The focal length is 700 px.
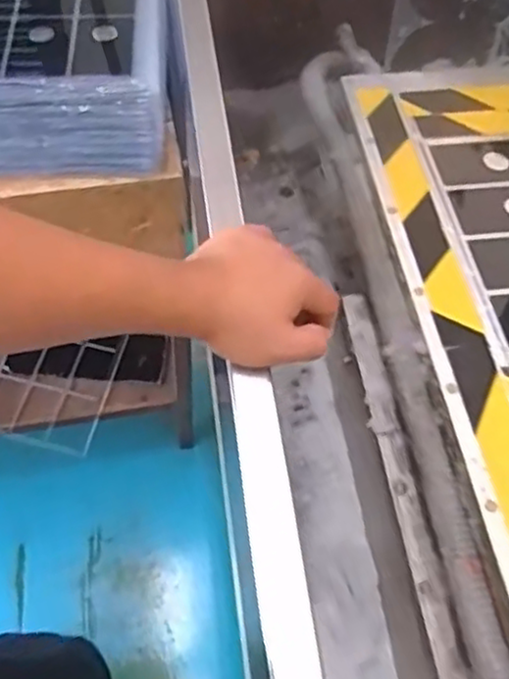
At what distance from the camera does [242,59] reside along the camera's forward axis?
0.928 metres

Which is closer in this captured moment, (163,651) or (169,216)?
(169,216)

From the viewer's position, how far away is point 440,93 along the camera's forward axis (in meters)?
0.796

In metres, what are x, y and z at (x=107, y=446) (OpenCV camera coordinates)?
(-0.282, 0.203, 1.356)

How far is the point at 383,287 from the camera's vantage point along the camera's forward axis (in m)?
0.683

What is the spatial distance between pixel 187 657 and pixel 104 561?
217 millimetres

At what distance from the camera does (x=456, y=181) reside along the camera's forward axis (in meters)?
0.730

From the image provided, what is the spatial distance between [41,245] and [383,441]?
0.379 metres

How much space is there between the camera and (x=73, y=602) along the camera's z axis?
1.276 m

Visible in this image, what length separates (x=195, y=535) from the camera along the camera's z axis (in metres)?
1.346

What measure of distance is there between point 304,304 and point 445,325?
8.50 inches

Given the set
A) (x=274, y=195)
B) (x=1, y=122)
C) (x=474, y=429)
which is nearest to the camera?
(x=474, y=429)

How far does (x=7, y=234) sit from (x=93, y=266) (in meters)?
0.053

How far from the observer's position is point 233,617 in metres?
1.286

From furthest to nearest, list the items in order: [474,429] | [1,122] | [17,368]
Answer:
[17,368]
[1,122]
[474,429]

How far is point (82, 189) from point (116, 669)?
2.887 ft

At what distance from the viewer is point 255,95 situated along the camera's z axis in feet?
3.330

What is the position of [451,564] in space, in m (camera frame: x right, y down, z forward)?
(0.147, 0.168, 0.561)

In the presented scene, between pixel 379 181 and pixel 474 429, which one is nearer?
pixel 474 429

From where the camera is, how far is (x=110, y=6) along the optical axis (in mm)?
713

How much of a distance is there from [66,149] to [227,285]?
34.0 cm

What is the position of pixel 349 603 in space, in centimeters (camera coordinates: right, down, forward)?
(8.8, 24.7, 70.0)

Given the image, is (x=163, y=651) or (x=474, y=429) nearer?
(x=474, y=429)
